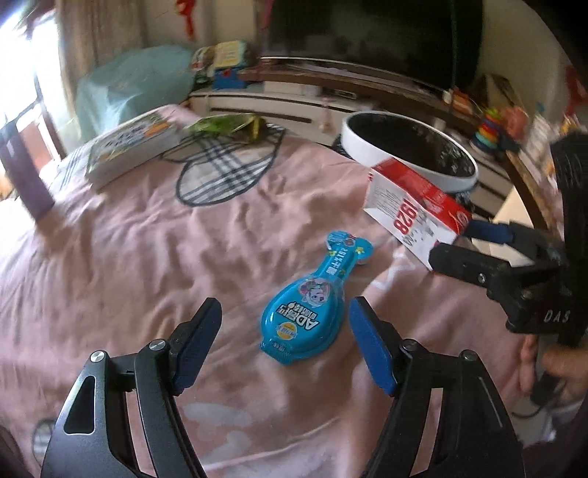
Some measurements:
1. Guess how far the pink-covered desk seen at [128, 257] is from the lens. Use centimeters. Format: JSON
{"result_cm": 16.7}
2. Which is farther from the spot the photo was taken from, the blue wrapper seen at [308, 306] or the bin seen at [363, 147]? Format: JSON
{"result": "bin"}
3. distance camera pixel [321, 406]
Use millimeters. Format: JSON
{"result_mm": 100}
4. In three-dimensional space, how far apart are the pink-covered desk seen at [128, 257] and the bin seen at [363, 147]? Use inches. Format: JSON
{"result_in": 10.3}
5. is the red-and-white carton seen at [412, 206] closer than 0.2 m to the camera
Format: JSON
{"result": true}
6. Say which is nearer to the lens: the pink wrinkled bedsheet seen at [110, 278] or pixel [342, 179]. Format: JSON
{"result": "pink wrinkled bedsheet seen at [110, 278]"}
